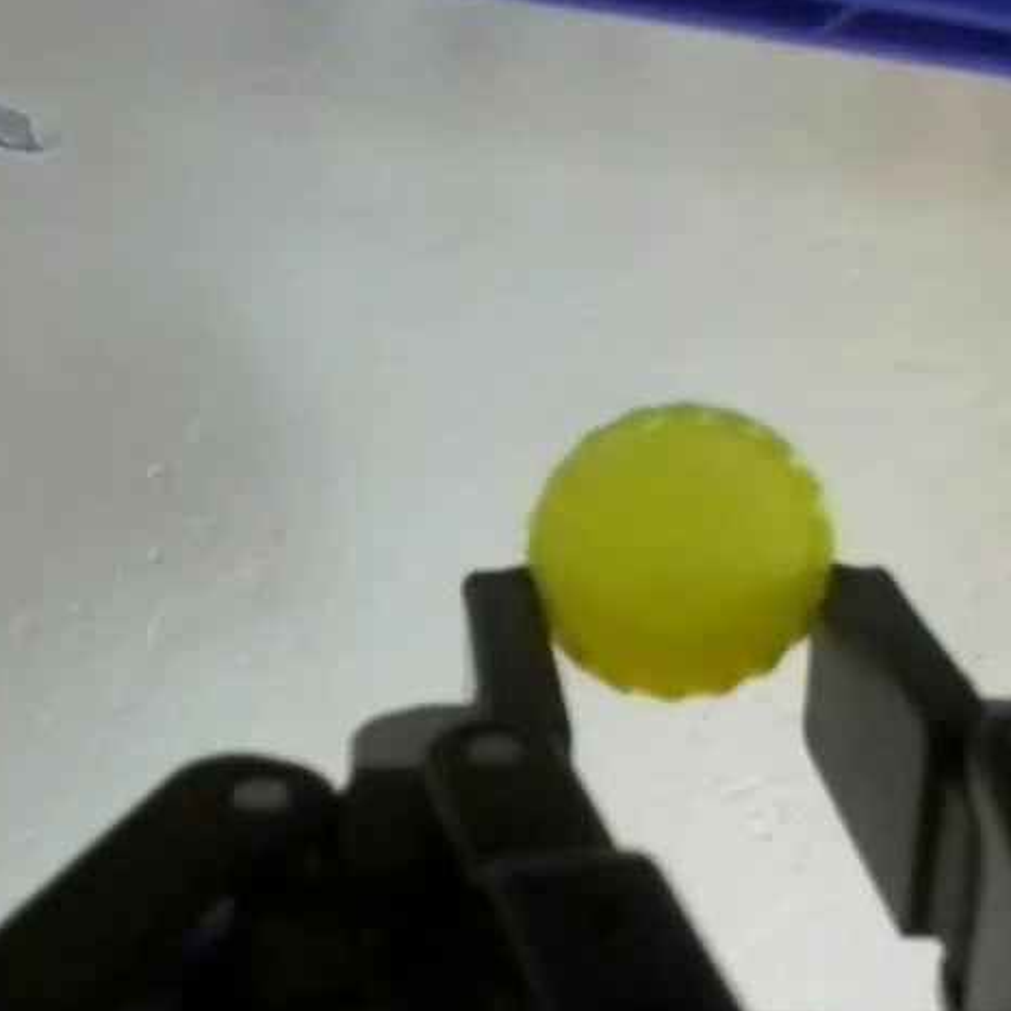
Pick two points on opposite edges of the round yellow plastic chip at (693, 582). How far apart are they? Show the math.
Actual size: about 3.1 cm
Opposite edges: (631, 413), (732, 685)
Size in the image = sqrt((732 - 631)^2 + (685 - 413)^2) = 290 px
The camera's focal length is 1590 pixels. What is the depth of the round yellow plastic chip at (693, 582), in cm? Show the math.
Distance from the camera = focal length * actual size / size in the image = 1590 * 3.1 / 290 = 17.0 cm
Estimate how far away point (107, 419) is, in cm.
30.7
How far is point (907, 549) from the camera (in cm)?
37.5
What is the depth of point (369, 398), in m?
0.328
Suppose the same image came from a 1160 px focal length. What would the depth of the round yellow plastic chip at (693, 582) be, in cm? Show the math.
Distance from the camera = focal length * actual size / size in the image = 1160 * 3.1 / 290 = 12.4 cm
